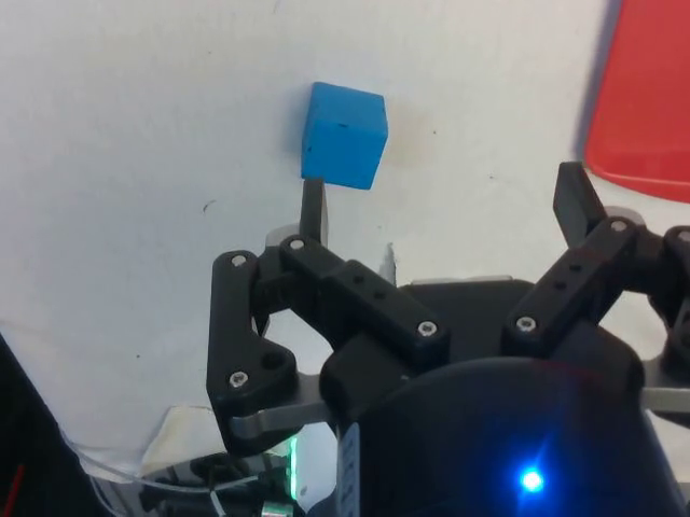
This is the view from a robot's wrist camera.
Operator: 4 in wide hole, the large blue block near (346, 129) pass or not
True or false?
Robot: True
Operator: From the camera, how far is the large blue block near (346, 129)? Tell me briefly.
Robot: The distance from the camera to the large blue block near (346, 129) is 42.1 cm.
